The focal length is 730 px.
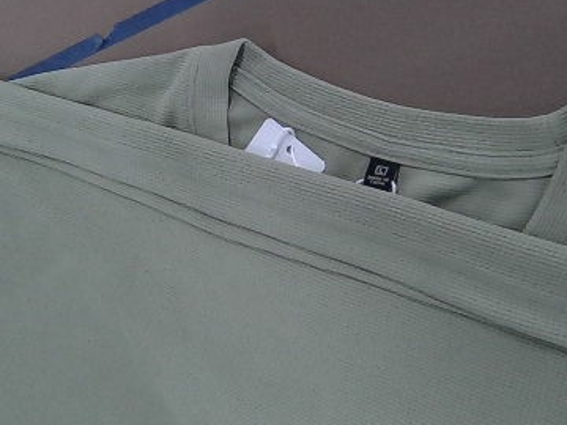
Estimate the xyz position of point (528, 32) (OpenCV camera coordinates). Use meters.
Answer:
(0.106, -0.078, 0.315)

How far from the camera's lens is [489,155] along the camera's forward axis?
324mm

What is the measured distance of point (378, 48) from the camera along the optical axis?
339 mm

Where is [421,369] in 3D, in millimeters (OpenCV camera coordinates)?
(64, 73, 340)

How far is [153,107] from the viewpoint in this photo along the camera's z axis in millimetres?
380

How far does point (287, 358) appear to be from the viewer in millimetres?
360

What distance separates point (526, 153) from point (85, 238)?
23.4 centimetres

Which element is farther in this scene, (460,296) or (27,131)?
(27,131)

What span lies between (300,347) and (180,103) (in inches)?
5.43

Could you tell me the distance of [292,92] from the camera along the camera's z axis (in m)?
0.357

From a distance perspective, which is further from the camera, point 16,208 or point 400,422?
point 16,208

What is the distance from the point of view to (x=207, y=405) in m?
0.377

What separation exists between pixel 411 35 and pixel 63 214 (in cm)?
21.2

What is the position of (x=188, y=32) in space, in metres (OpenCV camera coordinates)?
(-0.049, -0.093, 0.375)

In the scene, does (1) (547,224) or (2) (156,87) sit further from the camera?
(2) (156,87)

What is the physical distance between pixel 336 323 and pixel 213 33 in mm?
158

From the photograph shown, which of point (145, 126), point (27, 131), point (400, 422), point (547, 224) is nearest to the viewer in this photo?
point (547, 224)

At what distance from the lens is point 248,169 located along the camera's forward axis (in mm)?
358

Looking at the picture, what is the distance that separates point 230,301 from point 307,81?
0.117 meters

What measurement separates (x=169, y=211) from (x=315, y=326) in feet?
0.317

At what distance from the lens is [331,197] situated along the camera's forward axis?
343 mm

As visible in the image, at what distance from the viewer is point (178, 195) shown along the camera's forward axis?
37.4cm

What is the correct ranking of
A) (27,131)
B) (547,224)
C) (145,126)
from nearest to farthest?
(547,224) < (145,126) < (27,131)
